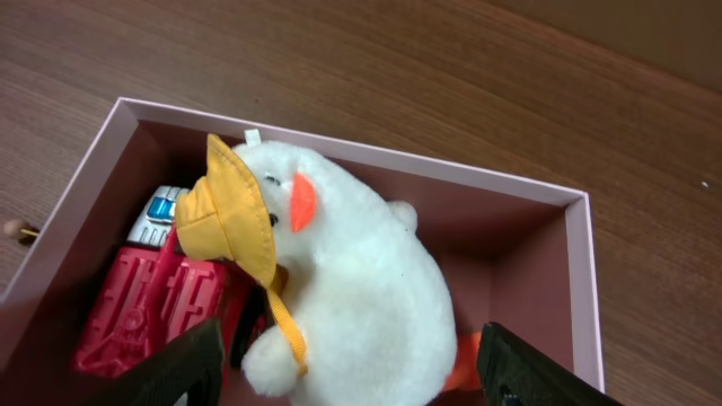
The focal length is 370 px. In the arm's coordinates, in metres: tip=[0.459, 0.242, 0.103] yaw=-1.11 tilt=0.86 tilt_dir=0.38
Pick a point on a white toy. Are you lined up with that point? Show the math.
White toy: pixel (367, 299)
Where the gripper would land if it went straight down: (349, 343)
Error right in the picture ≈ 0.006 m
Error up in the picture ≈ 0.014 m
Picture right, in the arm's axes = (cos(yaw), sin(yaw)) = (cos(-1.11), sin(-1.11)) = (0.445, -0.896)
Picture up, in the arm's axes = (-sin(yaw), cos(yaw)) = (0.896, 0.445)
Move = error right * picture right + error up * picture up = 0.006 * (0.445, -0.896) + 0.014 * (0.896, 0.445) = (0.015, 0.001) m
Goal = tip + move = (0.459, 0.242) + (0.015, 0.001) = (0.474, 0.243) m
Length of the move = sqrt(0.015^2 + 0.001^2) = 0.015 m
Lined up (within 0.02 m)? 0.015 < 0.02, so yes
